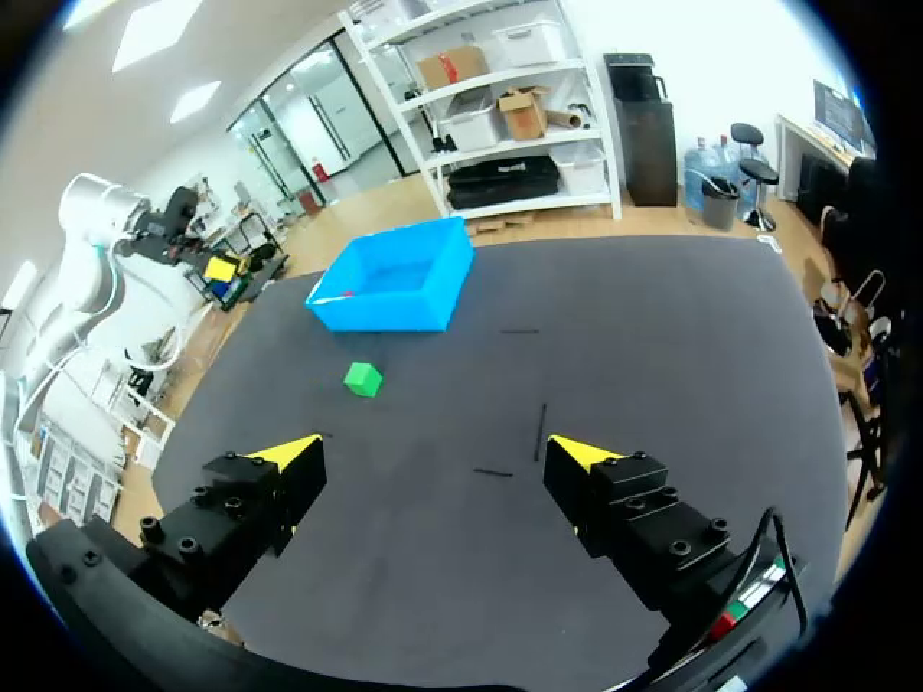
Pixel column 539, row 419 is 0.0 centimetres above the tabletop.
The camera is 26.5 centimetres above the tabletop.
